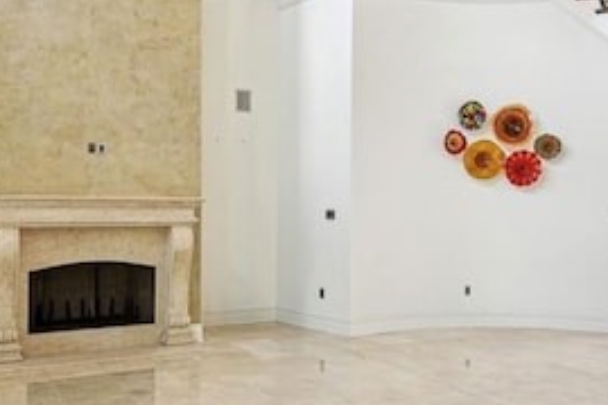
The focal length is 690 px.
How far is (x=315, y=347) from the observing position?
6.68m

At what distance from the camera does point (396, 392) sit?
16.9 ft

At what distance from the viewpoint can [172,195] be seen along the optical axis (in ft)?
22.3

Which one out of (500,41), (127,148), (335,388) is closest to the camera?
(335,388)

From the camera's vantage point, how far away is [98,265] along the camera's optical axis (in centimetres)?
677

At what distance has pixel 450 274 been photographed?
780 centimetres

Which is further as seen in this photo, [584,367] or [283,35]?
[283,35]

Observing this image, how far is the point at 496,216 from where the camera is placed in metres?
7.83

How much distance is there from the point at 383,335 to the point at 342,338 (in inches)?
18.1

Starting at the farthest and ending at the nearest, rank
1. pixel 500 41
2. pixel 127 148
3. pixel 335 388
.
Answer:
pixel 500 41, pixel 127 148, pixel 335 388

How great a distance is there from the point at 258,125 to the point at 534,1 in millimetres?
3437

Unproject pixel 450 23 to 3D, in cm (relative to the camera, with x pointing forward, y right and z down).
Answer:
(777, 167, -203)

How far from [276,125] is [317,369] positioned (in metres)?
3.25

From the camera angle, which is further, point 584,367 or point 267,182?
point 267,182

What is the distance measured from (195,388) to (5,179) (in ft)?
8.45

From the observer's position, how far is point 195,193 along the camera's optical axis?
22.7ft

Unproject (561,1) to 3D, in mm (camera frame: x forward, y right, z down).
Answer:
(7658, 2892, -2258)

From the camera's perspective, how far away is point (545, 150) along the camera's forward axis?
25.3 ft

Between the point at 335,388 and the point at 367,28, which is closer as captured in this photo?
the point at 335,388

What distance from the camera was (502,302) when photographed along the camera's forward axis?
787 centimetres

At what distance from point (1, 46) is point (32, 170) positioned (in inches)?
44.3

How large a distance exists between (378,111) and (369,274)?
1.75m

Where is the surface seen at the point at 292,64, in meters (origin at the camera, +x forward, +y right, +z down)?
(7.95, -0.13, -1.60)
